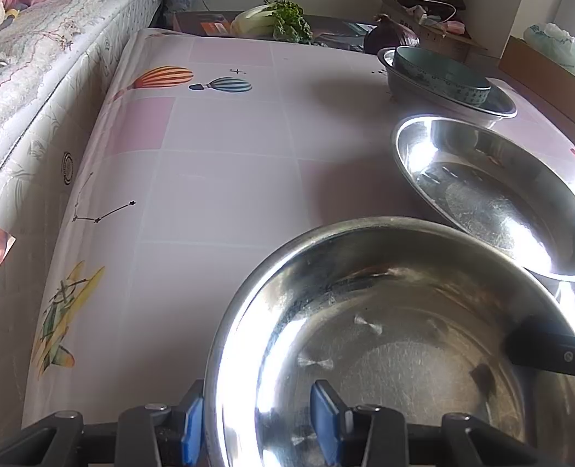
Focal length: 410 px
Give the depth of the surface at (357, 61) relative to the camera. around 53.0 centimeters
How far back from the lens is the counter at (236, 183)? around 28.2 centimeters
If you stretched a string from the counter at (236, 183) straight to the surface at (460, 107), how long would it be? around 24.3 centimeters
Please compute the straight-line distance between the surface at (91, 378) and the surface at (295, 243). around 11.4 centimeters
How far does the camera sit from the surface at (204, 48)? around 49.1 centimeters
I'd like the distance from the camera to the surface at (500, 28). around 138.2 centimeters
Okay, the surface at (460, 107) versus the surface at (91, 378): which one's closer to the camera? the surface at (91, 378)
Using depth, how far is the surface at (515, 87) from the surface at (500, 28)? around 58.8 centimeters
